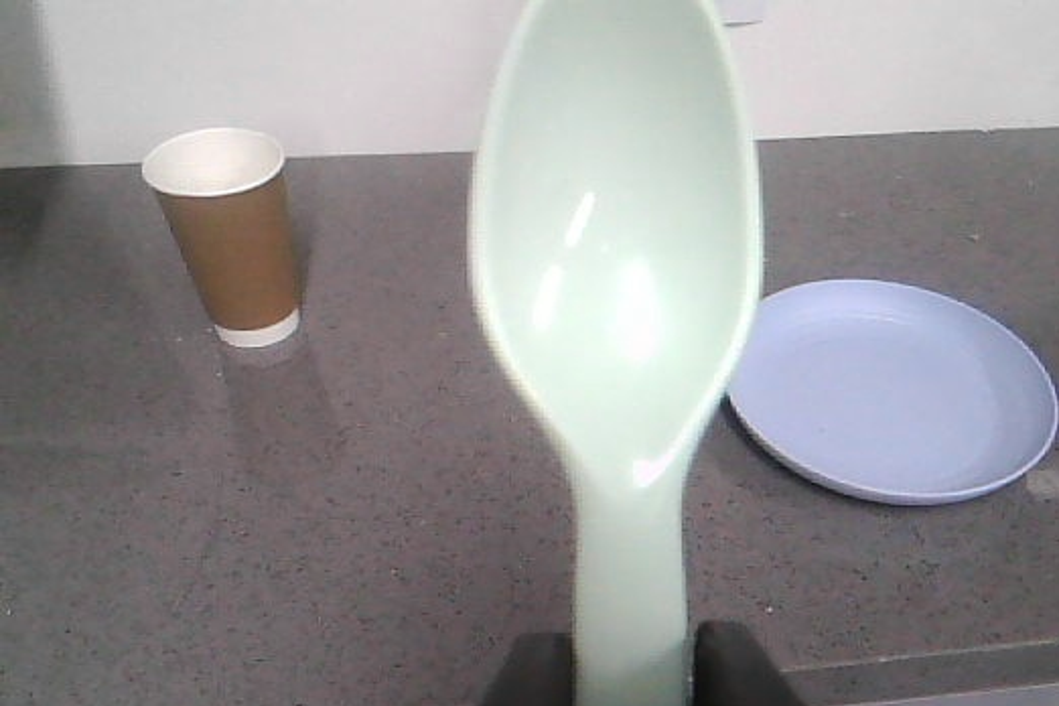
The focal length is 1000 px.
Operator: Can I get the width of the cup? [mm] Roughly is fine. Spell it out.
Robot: Seventy-three millimetres.
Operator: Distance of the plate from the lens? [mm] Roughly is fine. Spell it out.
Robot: Seven hundred three millimetres.
